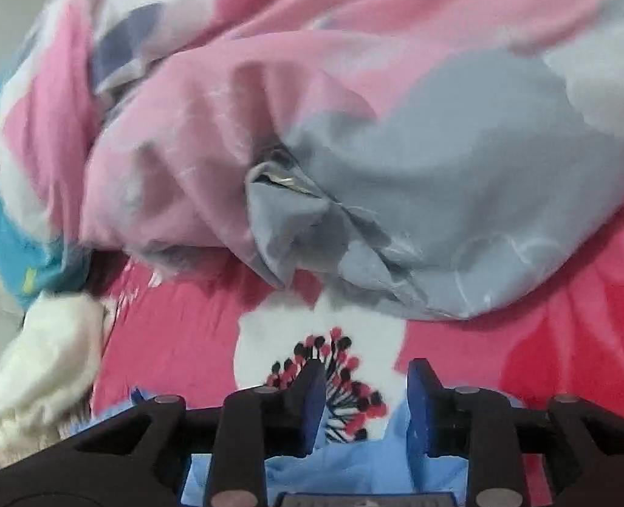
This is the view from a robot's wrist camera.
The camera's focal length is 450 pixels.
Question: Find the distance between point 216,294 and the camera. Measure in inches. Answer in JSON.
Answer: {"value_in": 19.3}

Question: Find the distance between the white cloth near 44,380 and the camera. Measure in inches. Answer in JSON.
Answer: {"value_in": 26.0}

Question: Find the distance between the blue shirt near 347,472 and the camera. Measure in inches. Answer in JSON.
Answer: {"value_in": 10.4}

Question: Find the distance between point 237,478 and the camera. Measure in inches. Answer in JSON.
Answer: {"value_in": 2.5}

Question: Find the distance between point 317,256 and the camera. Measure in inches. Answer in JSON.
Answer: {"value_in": 11.0}

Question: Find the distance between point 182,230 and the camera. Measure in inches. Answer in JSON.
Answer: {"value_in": 11.4}

